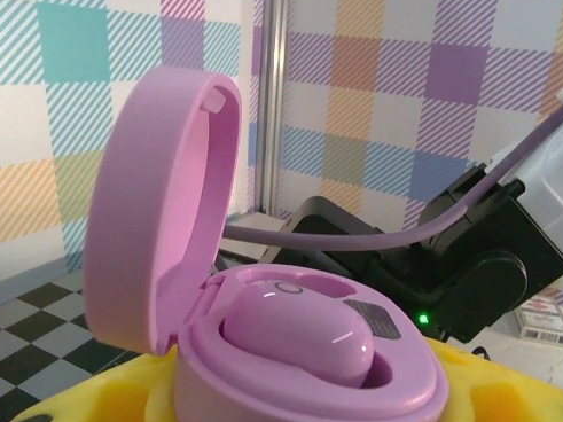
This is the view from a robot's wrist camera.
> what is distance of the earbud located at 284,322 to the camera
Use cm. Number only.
5.8
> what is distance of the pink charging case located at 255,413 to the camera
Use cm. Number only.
4.9
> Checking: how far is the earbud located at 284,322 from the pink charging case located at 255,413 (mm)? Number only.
12
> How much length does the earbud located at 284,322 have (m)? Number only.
0.021
